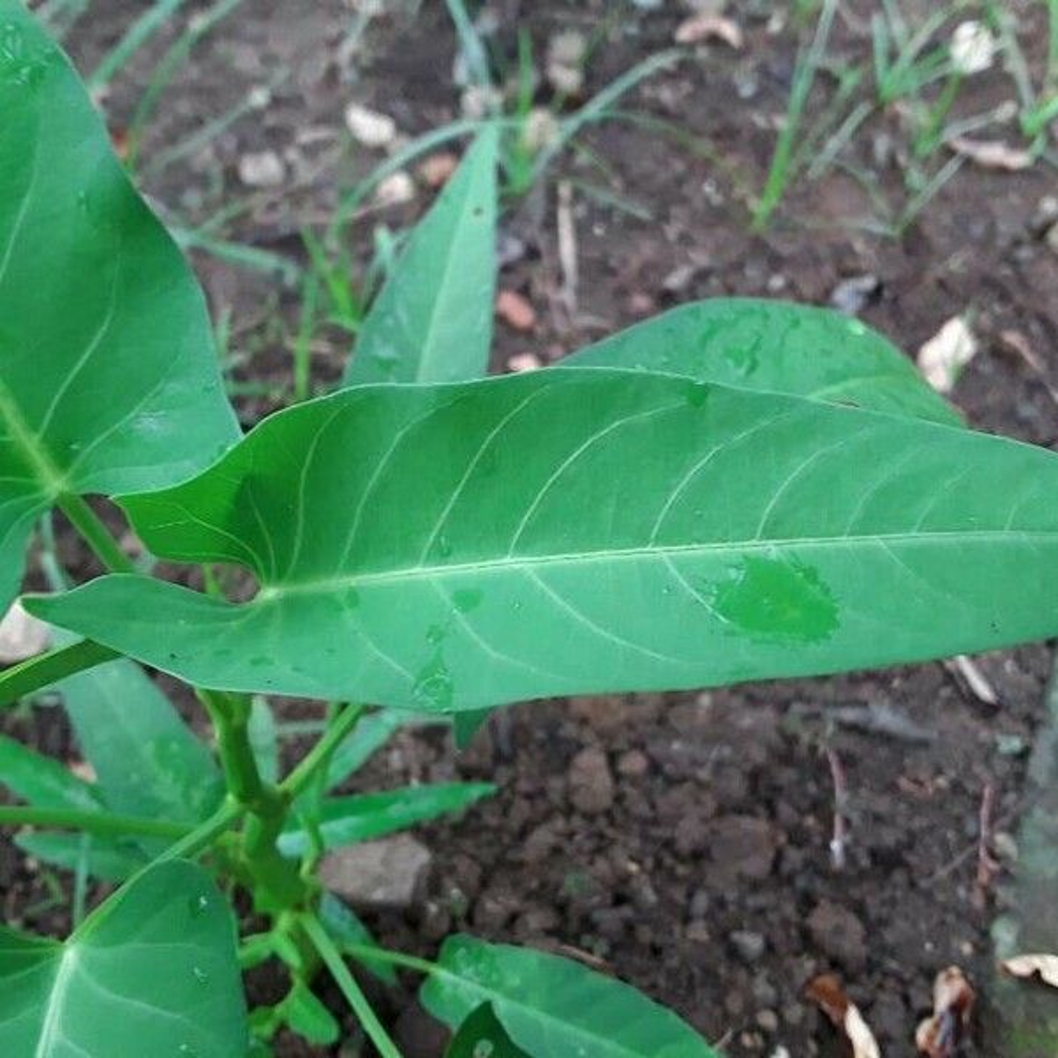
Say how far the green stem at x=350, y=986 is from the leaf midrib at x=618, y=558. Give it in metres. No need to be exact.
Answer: 0.11 metres
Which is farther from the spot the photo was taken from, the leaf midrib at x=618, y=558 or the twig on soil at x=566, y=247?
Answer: The twig on soil
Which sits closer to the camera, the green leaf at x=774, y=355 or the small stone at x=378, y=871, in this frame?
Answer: The green leaf
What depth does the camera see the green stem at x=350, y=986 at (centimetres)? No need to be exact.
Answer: 34 centimetres
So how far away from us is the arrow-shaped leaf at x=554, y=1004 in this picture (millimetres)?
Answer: 337 millimetres
